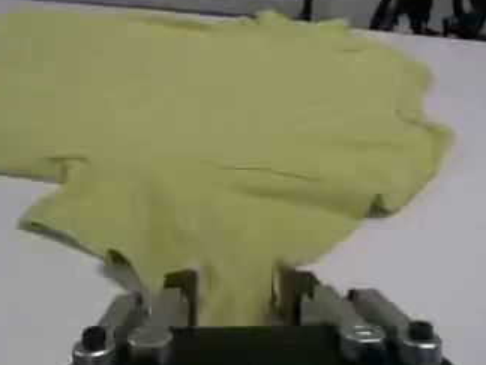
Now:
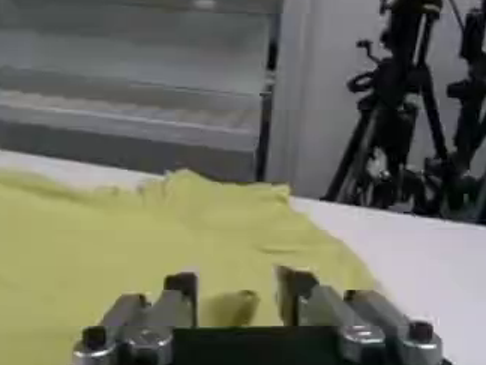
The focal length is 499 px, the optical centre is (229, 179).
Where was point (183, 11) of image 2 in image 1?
out of view
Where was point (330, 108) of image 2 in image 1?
out of view
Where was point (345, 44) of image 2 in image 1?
out of view
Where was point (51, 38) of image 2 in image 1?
out of view
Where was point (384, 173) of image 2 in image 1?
[409, 31]
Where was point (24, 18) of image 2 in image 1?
out of view
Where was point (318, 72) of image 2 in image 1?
out of view
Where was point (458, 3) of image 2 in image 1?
out of view
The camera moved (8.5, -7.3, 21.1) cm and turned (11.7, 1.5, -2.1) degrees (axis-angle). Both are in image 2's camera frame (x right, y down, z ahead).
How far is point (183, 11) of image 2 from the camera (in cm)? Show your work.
In image 1: out of view, so can't triangulate
Depth ~ 128.0 cm
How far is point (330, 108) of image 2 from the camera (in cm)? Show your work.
In image 1: out of view, so can't triangulate
Depth ~ 139.7 cm
